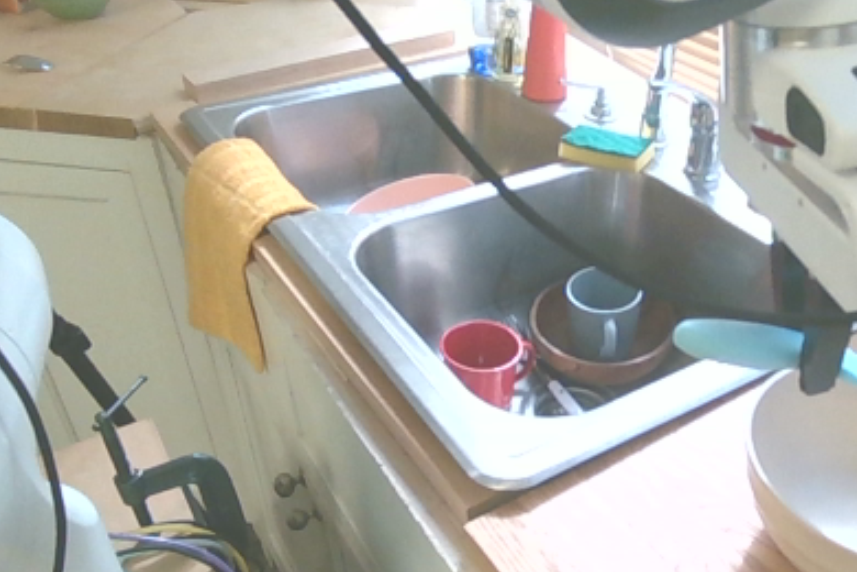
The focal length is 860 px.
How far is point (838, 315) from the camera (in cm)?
45.9
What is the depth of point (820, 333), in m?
0.47
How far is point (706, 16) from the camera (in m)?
0.32
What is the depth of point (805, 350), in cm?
48.4
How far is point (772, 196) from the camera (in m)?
0.46
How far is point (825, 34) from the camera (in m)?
0.36
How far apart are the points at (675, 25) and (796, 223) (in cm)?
15.0
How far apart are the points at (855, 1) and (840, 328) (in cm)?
17.9
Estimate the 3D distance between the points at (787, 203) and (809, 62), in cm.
9.0
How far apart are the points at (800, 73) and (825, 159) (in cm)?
4.1
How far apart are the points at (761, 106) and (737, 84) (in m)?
0.02
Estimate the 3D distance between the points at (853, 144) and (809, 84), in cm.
3.8
